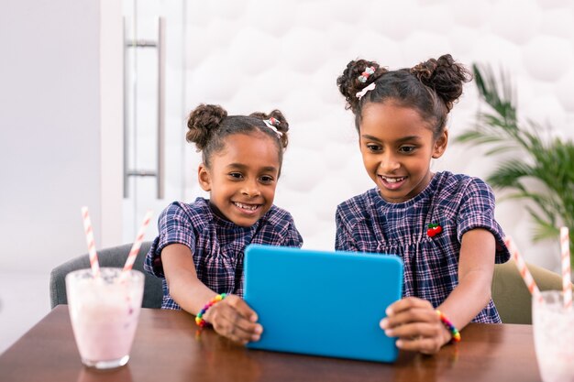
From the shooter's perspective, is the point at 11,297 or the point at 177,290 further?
the point at 11,297

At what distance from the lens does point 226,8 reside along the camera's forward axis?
3.47m

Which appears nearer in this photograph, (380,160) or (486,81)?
(380,160)

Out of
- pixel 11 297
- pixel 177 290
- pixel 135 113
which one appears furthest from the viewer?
pixel 135 113

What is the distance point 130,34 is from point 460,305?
196 cm

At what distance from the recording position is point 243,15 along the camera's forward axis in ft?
11.5

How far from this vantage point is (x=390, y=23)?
3424mm

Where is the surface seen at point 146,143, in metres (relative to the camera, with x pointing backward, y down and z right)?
(-3.28, -0.24, -0.70)

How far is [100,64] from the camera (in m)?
2.51

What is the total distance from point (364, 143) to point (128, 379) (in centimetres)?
91

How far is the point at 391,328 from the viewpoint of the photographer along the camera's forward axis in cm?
94

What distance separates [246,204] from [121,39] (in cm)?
128

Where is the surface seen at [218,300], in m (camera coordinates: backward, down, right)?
(-1.08, 0.18, -0.11)

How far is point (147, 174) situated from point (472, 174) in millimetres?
1687

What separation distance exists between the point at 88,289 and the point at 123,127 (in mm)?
1800

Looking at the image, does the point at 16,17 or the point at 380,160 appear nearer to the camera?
the point at 380,160

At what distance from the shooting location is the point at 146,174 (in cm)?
281

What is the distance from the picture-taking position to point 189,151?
3.55 metres

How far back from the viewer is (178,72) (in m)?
3.51

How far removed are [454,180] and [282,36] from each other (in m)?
2.08

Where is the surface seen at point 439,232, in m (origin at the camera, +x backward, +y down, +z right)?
(-1.60, 0.10, 0.37)

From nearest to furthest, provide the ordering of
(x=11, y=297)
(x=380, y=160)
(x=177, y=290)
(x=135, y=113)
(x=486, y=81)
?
(x=177, y=290), (x=380, y=160), (x=11, y=297), (x=135, y=113), (x=486, y=81)

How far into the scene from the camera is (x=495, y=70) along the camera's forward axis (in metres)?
3.36
